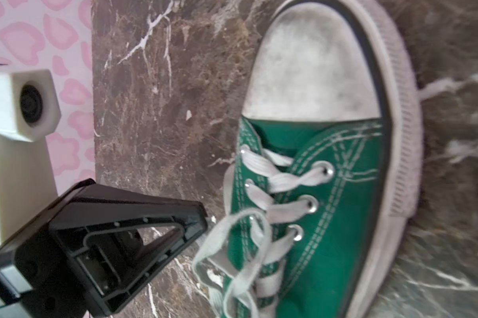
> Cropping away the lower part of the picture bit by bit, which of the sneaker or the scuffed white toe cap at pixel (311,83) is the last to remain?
The scuffed white toe cap.
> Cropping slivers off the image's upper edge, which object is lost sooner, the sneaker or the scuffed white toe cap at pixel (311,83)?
The scuffed white toe cap.
